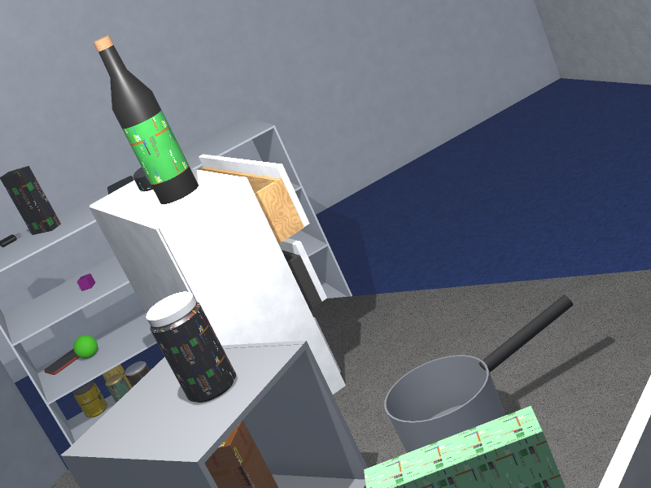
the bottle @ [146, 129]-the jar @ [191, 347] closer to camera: The jar.
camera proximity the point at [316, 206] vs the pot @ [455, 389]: The pot @ [455, 389].
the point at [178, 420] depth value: 4.6 ft.
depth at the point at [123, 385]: 9.1 ft.
